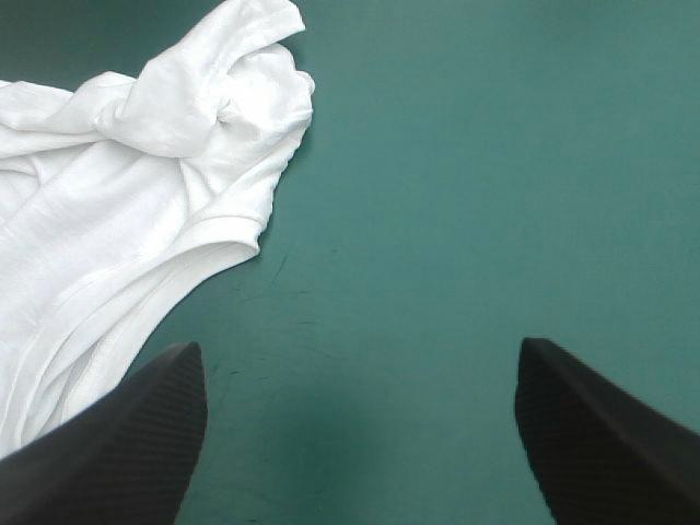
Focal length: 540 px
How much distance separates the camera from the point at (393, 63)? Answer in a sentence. It's roughly 443 mm from the lens.
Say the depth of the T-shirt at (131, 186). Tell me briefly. Estimated at 388 mm.
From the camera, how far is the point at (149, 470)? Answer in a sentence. The camera is 94 mm from the point at (149, 470).
